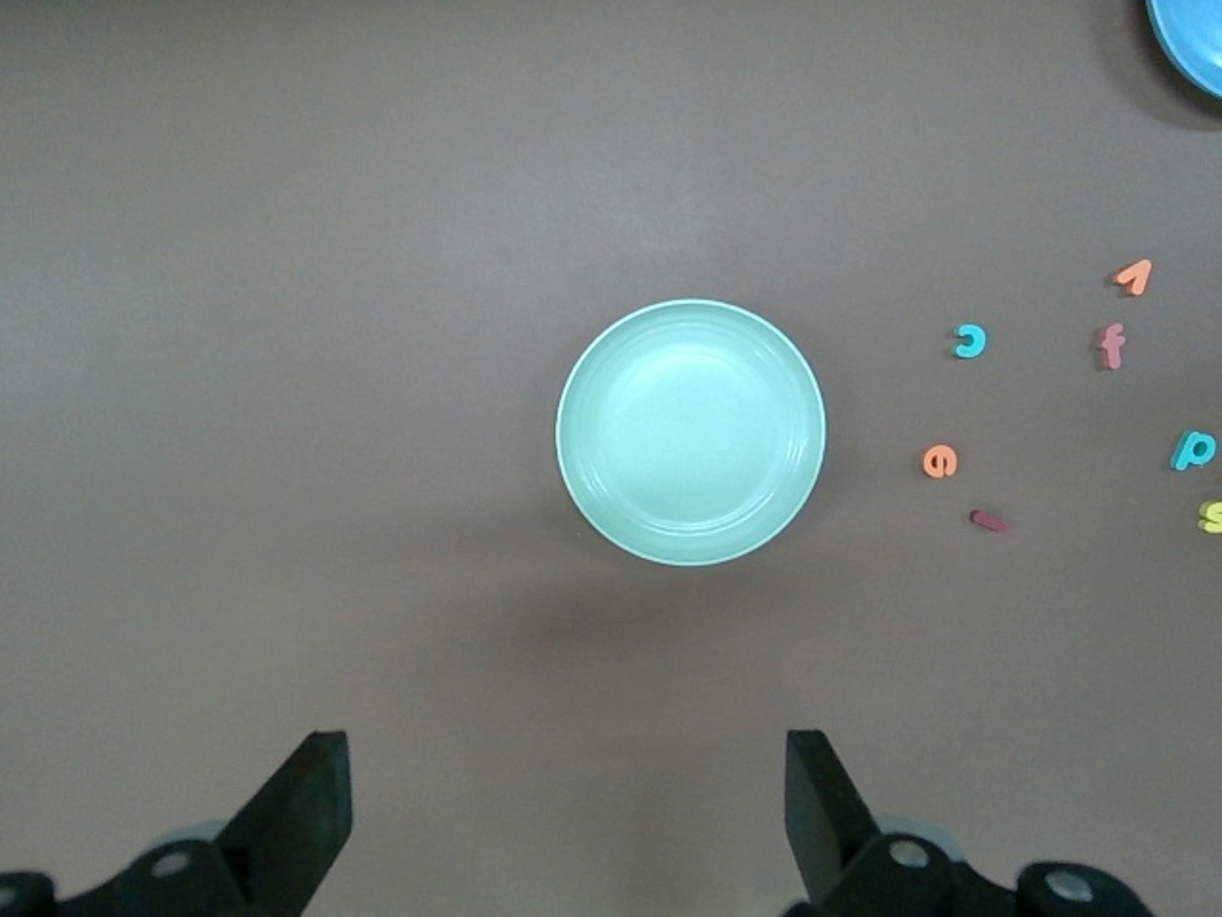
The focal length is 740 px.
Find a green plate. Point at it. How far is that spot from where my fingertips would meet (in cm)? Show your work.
Where the fingertips would meet: pixel (570, 746), depth ≈ 16.4 cm
Green plate: pixel (690, 419), depth ≈ 56.2 cm
Ahead = object depth − fingertip depth = 56.2 − 16.4 = 39.8 cm
Right of the fingertips ≈ 6.6 cm
Down from the fingertips ≈ -9.8 cm
Total distance = √(ahead² + right² + down²) = √(39.8² + 6.6² + (-9.8)²) = 41.5 cm
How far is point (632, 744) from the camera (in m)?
0.61
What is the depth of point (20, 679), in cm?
60.0
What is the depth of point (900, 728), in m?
0.61
